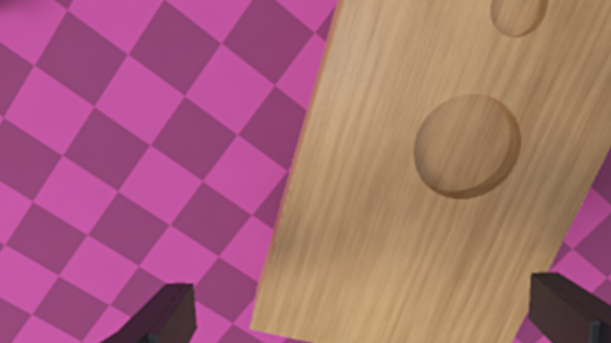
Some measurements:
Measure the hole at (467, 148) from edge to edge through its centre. 4 centimeters
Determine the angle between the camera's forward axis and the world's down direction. 18 deg
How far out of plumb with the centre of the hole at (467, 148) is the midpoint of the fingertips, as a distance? 5 centimeters
